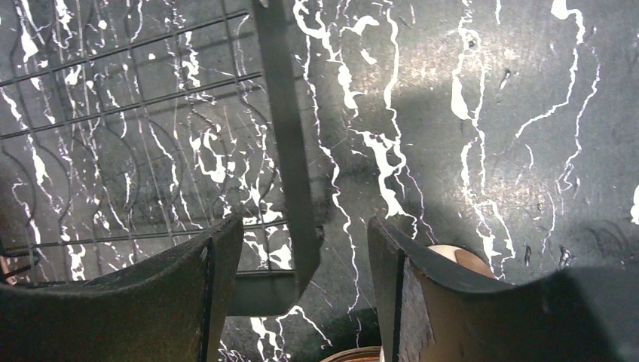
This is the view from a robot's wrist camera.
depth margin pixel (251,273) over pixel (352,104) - 54 mm
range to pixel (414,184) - 225 mm
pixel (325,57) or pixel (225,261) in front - Pixel (225,261)
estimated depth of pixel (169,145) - 265 mm
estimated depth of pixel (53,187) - 307 mm
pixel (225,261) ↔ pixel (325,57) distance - 154 mm
